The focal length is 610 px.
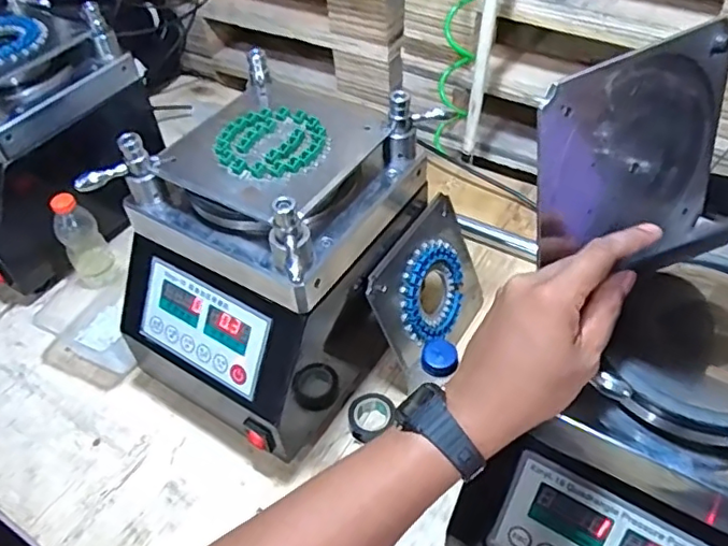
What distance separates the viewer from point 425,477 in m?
0.352

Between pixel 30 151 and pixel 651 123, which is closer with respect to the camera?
pixel 651 123

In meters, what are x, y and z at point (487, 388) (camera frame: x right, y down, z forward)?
(0.073, 0.068, 0.360)

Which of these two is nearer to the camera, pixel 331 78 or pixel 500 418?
pixel 500 418

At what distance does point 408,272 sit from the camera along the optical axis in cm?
64.8

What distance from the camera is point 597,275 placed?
0.358 meters

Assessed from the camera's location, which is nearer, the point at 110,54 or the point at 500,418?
the point at 500,418

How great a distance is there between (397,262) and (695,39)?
32.9 centimetres

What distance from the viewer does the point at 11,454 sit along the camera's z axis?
67.1 centimetres

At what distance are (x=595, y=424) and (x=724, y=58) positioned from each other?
0.894 feet

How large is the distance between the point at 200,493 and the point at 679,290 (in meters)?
0.489

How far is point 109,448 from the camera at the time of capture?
2.202 feet

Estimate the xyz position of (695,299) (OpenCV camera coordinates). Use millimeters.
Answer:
(241, 19, 446)

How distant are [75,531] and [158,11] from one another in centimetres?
89.1

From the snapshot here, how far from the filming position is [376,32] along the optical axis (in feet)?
3.486

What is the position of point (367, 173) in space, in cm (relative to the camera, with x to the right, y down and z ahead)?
(0.3, -9.8, 60.1)

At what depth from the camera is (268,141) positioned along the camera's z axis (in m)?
0.579

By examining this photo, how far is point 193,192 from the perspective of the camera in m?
0.549

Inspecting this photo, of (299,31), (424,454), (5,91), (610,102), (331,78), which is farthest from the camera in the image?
(331,78)

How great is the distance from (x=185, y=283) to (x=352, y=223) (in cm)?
17.6

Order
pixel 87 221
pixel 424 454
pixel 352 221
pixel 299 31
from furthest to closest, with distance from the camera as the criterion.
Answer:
pixel 299 31 > pixel 87 221 > pixel 352 221 > pixel 424 454

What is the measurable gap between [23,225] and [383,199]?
512 mm

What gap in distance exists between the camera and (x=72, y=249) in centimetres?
80.3
